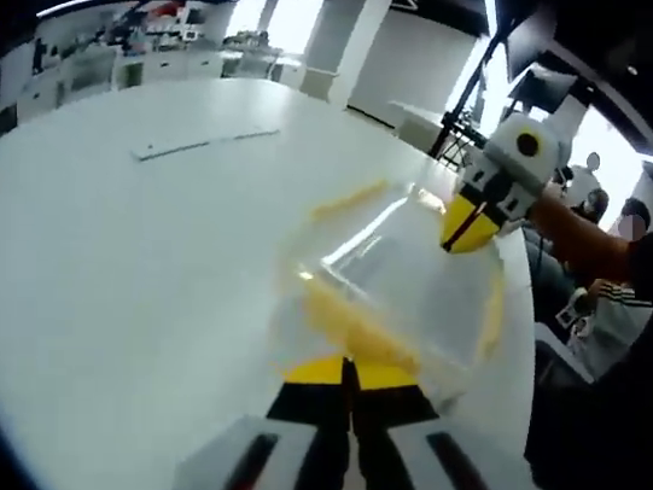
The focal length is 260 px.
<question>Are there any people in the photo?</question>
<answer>Yes, on the right side.</answer>
<question>Along the viewing direction, how far away is point [420, 34]? Use millimeters.</question>
<answer>3309</answer>
<question>From where this photo was taken, how far away is point [161, 95]? Use millimeters.</question>
<answer>507</answer>
<question>What's the camera's distance to point [258, 174]? Use millimeters.</question>
<answer>336</answer>
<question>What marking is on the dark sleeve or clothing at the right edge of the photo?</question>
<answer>It has white stripes on it.</answer>
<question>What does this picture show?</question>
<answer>A wrist-camera view shows a gripper with yellow tips over a large white table, with a clear, shiny object with yellowish edges on it, a second yellow-tipped gripper at the right, and people seated beyond.</answer>
